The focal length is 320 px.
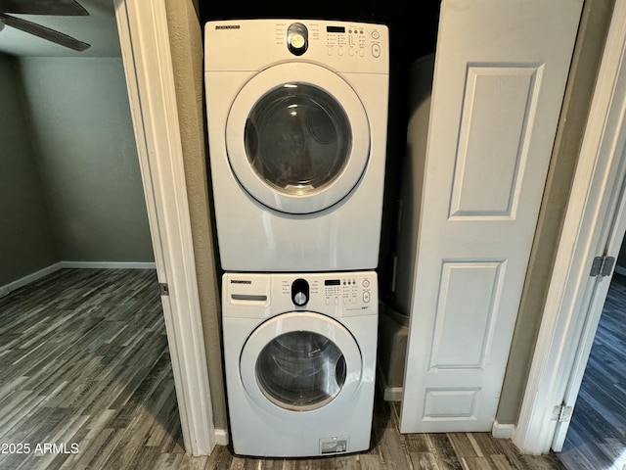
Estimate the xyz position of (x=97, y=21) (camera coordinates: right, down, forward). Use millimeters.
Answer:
(-1530, -1516, 2242)

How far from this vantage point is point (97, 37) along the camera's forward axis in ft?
8.40

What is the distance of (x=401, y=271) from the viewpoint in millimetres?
1646

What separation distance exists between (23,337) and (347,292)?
2564 mm

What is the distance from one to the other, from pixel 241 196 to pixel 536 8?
3.79 ft

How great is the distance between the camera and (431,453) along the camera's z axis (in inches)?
56.2

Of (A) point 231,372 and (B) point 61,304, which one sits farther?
(B) point 61,304

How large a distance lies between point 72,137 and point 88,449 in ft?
9.97

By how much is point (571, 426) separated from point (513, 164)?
1384 millimetres

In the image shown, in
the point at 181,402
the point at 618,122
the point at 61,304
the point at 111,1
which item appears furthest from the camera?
the point at 61,304

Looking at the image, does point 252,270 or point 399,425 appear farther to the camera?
point 399,425

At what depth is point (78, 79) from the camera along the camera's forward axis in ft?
10.2

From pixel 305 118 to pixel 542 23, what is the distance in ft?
2.75

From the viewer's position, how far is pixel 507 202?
3.97 feet

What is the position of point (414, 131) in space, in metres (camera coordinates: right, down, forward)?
(0.47, -0.48, 1.48)

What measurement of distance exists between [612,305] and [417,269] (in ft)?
8.75

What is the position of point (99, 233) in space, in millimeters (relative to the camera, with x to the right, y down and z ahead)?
(-2388, -16, 3531)

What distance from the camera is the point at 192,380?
131 centimetres

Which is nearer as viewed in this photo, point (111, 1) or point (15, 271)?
point (111, 1)

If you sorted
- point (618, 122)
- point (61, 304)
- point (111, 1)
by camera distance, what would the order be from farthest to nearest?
point (61, 304), point (111, 1), point (618, 122)

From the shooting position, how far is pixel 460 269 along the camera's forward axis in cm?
129

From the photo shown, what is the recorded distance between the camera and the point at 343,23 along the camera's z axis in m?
1.02

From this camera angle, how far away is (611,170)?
108 centimetres
